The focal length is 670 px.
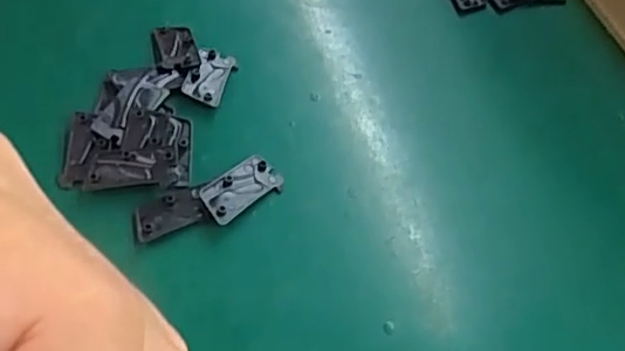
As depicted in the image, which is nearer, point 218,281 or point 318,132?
point 218,281

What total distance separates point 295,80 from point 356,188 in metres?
0.063

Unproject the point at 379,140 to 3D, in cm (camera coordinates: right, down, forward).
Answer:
(2.8, -1.4, 27.5)

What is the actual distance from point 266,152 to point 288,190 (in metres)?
0.019

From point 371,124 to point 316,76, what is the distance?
35 mm

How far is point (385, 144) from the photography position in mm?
275

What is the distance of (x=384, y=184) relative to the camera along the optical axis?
0.860 ft

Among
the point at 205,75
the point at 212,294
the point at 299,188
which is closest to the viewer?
the point at 212,294

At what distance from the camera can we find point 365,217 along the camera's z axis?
0.252 metres

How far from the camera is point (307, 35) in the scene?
312 millimetres

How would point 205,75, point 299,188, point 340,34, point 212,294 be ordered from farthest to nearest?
point 340,34 > point 205,75 > point 299,188 > point 212,294

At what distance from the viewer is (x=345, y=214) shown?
0.827 ft

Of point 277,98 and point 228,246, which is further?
point 277,98

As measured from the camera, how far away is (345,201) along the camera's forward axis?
0.255m

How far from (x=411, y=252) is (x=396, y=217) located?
0.052 ft

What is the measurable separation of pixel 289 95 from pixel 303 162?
0.120 feet

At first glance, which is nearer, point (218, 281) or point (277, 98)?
point (218, 281)

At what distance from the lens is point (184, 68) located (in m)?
0.285

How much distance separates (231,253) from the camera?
238 mm

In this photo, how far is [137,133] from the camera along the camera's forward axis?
0.258m

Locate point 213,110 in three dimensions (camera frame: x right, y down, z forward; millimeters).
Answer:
(-41, -27, 279)

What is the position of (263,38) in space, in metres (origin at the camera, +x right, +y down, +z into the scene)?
(-0.022, -0.064, 0.308)
